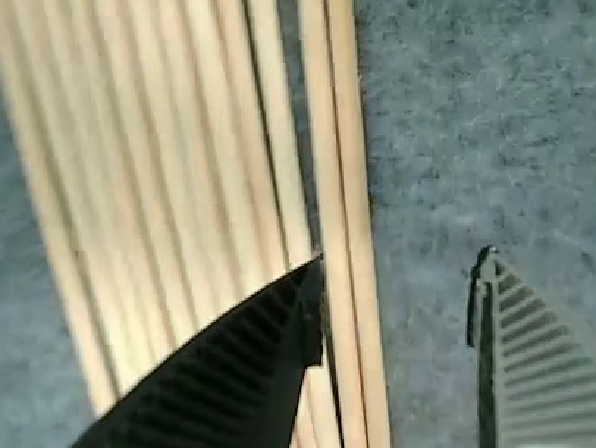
Need the farther of pixel (270, 33) and pixel (122, 350) from the camera. Format: JSON
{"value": "pixel (122, 350)"}
From the camera's point of view, how much farther is pixel (60, 363) than pixel (231, 110)? Use centimetres. Format: JSON
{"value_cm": 2.9}
Say the depth of pixel (248, 25). Use centimetres. Format: JSON
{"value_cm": 14.4}
